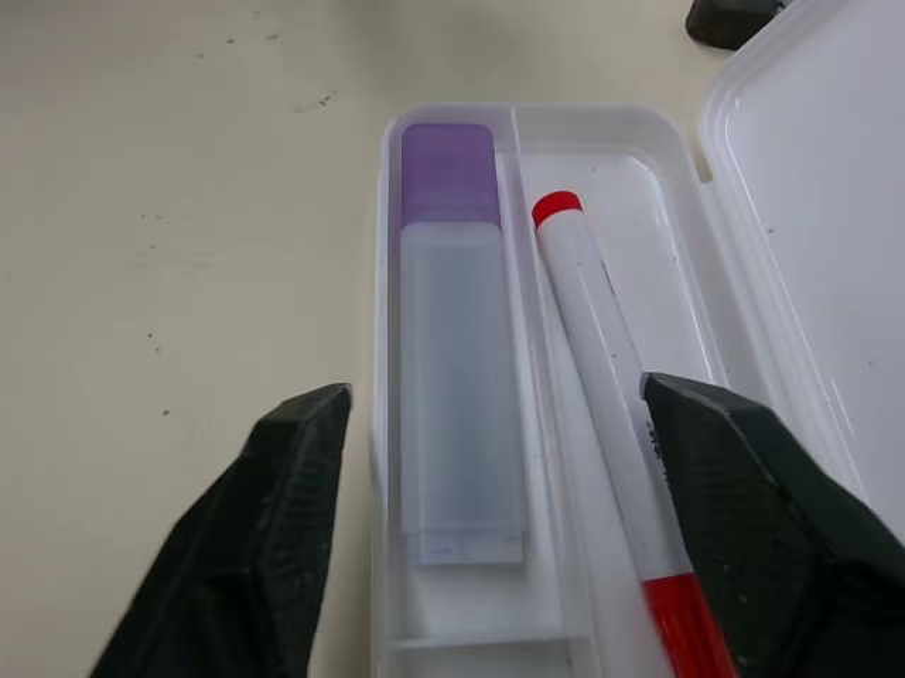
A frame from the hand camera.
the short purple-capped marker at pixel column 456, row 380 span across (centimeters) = 2.6
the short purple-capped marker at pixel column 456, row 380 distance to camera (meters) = 0.123
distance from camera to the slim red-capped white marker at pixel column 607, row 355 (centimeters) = 12.6
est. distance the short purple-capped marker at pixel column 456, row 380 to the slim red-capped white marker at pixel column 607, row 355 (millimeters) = 35
